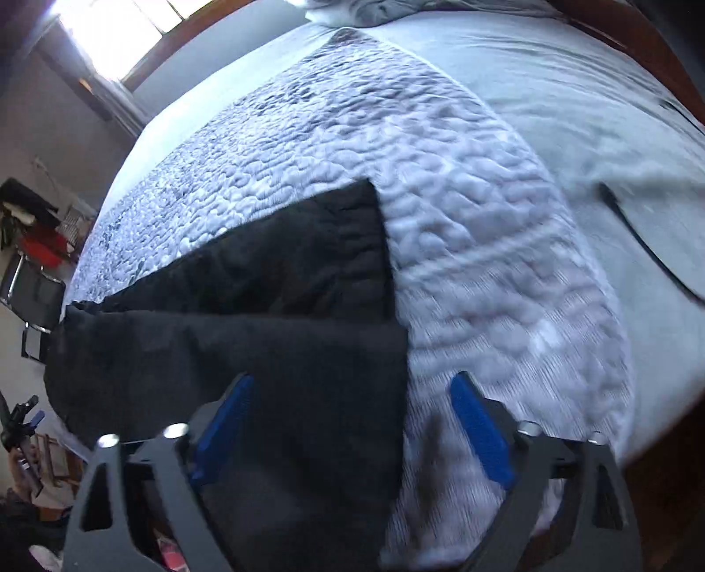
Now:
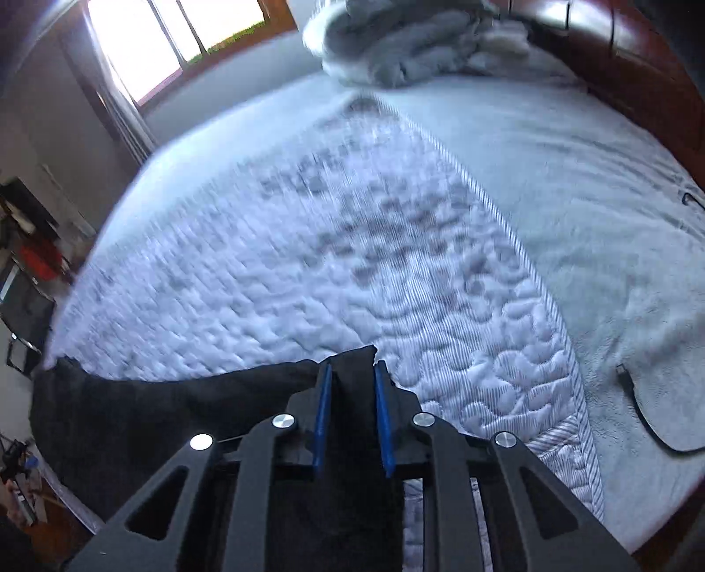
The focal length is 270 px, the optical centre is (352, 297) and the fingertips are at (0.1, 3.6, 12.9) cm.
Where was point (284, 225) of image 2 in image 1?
[278, 124]
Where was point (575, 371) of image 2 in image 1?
[549, 179]
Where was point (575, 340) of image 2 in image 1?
[545, 159]
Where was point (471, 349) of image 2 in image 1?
[441, 156]
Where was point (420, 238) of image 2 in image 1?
[395, 105]
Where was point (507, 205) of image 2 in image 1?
[471, 81]
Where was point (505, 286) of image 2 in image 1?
[469, 122]
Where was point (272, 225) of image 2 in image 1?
[267, 127]
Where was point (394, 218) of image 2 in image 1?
[372, 98]
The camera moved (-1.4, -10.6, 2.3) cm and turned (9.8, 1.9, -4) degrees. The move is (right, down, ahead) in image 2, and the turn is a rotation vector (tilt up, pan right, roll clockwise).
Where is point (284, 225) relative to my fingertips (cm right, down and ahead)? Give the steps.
Same point in image 1: (278, 124)
Lens distortion: too large to triangulate
Depth ≈ 32.0 cm
Right of the camera ≈ -8.4 cm
Down from the camera ≈ -9.0 cm
Offset = (right, down, depth) - fingertips = (-8.4, -9.0, 32.0) - (0.1, 3.6, 12.9) = (-8.5, -12.6, 19.1) cm
Between the fingers? no
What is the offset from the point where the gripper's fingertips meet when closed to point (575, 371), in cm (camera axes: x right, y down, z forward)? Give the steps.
Same point in image 1: (549, 179)
Lens distortion: too large to triangulate
Depth ≈ 14.0 cm
Right of the camera ≈ 16.2 cm
Down from the camera ≈ 5.3 cm
Offset = (right, down, depth) - fingertips = (16.2, 5.3, 14.0) - (0.1, 3.6, 12.9) = (16.1, 1.7, 1.1) cm
Between the fingers? no
